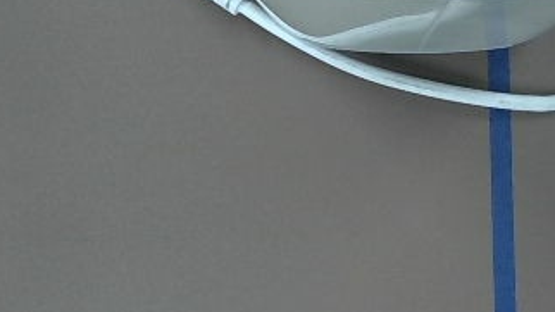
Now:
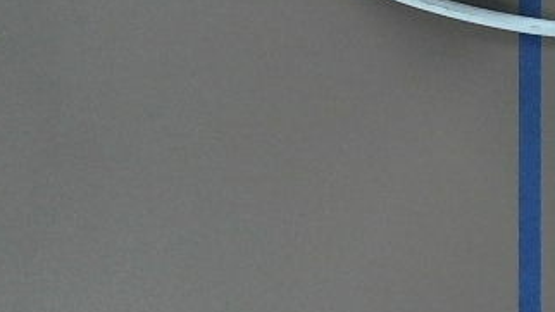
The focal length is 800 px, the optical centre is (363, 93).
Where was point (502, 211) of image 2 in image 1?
[478, 281]
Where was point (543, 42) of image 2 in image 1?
[513, 115]
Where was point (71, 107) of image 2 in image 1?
[56, 190]
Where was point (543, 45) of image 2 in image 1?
[513, 118]
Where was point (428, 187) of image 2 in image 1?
[405, 259]
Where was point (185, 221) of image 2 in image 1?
[169, 299]
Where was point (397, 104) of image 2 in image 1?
[373, 179]
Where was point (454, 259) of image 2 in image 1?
out of view
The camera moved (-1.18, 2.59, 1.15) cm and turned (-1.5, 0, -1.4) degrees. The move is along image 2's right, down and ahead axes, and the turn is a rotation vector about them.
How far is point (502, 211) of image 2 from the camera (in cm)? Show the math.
In image 1: (478, 281)
Lens distortion: small
Without the rotation = (478, 281) rotated by (1.5, 0, 1.4) degrees = (473, 262)
Parallax in y = 262 − 211 = 51 px
Pixels from centre = 262 − 93 = 169 px
Depth = (focal length × move down − pixels from centre × move ahead) ÷ parallax = (800 × 2.59 − 169 × 1.15) ÷ 51 = (2072 − 194.35) ÷ 51 = 1877.65 ÷ 51 = 36.8 cm
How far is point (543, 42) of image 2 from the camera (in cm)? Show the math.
In image 1: (513, 115)
Lens distortion: small
Without the rotation = (513, 115) rotated by (1.5, 0, 1.4) degrees = (513, 98)
Parallax in y = 98 − 42 = 56 px
Pixels from centre = 98 − 93 = 5 px
Depth = (focal length × move down − pixels from centre × move ahead) ÷ parallax = (800 × 2.59 − 5 × 1.15) ÷ 56 = (2072 − 5.75) ÷ 56 = 2066.25 ÷ 56 = 36.9 cm
